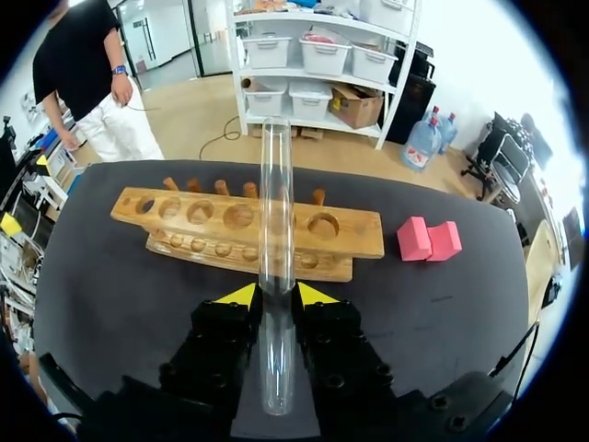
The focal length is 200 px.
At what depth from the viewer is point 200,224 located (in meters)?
0.13

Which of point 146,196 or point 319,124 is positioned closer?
point 146,196

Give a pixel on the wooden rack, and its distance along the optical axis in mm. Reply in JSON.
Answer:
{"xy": [244, 231], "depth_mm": 129}

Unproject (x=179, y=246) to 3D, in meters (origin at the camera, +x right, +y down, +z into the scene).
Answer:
(-0.116, 0.036, 0.195)

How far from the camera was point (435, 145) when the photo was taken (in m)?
1.07

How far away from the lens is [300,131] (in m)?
1.50

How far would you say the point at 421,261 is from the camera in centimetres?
19.9

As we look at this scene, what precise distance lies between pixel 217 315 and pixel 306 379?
0.472 feet

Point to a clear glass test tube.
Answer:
(277, 231)

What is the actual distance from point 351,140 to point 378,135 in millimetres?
246

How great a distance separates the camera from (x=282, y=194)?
106 mm

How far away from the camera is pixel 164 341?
0.487ft

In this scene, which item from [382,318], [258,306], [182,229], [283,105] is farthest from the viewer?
[283,105]

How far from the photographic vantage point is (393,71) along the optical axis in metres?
0.97

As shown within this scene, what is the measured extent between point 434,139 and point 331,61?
92.3cm

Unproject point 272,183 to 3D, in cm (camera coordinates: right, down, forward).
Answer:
(-0.6, -1.7, 10.7)

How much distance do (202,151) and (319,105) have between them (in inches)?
39.34

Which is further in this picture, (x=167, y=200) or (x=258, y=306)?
(x=167, y=200)

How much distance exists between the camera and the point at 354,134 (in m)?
1.54
